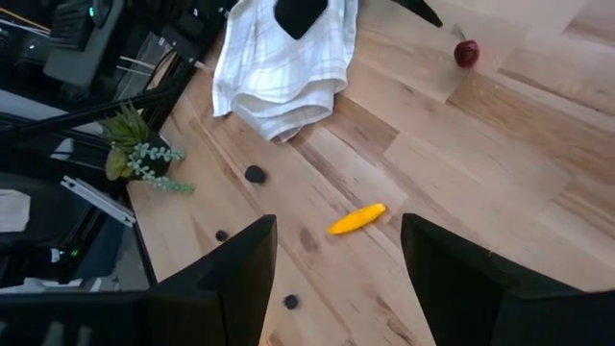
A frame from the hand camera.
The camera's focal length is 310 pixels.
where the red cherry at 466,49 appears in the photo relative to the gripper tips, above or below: Above.
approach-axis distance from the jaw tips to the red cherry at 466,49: 0.20 meters.
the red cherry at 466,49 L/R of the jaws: Right.
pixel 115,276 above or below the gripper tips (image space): Below.
